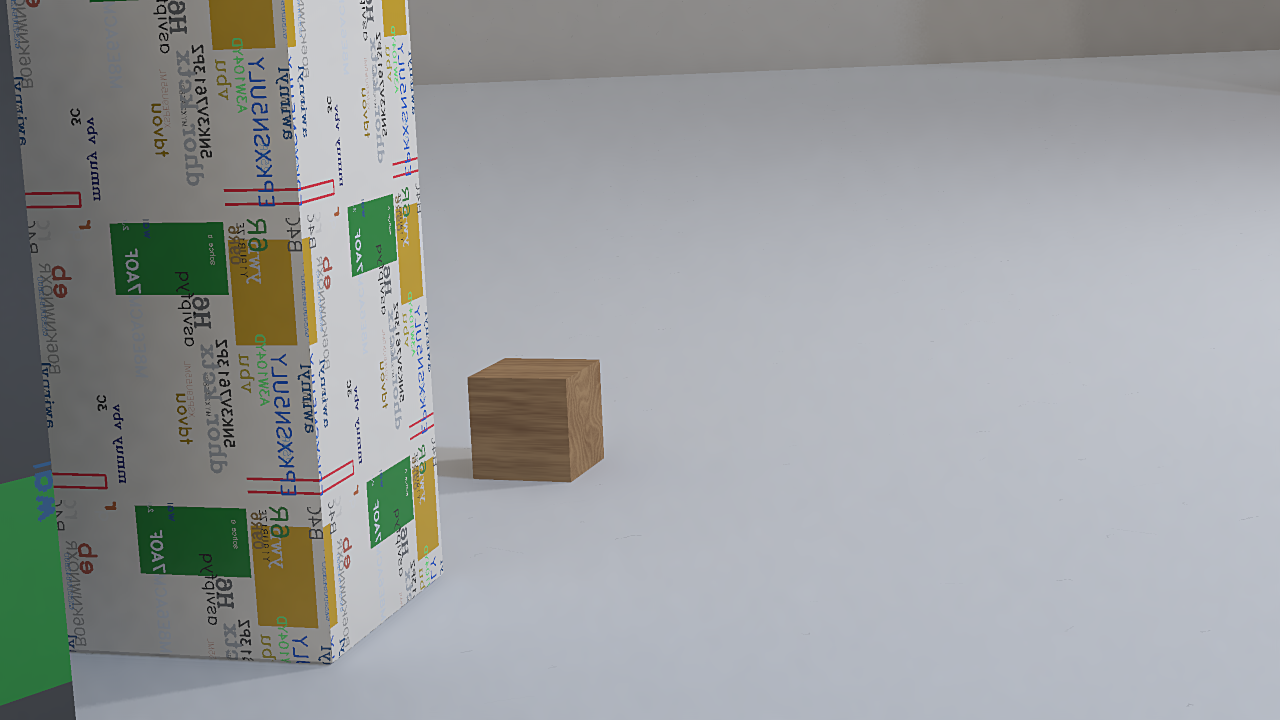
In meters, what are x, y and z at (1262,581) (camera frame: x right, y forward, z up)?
(0.142, 0.478, -0.051)

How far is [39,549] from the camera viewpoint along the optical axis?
15.56 inches

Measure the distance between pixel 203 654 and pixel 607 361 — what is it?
345 millimetres

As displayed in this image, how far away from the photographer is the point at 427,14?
9.606ft

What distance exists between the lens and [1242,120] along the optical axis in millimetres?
1742

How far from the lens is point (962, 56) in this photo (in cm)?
290.7

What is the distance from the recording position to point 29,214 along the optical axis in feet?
1.46

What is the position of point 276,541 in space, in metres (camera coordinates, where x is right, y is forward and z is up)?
(-0.077, 0.445, -0.039)

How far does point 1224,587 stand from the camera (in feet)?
1.56

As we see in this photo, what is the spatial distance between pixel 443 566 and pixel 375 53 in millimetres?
131

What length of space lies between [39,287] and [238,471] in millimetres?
59

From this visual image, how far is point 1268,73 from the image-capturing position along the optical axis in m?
2.36

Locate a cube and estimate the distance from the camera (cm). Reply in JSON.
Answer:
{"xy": [536, 419], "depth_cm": 59.9}

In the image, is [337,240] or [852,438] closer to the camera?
[337,240]

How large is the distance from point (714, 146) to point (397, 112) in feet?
4.08

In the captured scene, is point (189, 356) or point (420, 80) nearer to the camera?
point (189, 356)

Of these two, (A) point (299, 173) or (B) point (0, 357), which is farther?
(A) point (299, 173)

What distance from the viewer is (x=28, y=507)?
1.288 feet
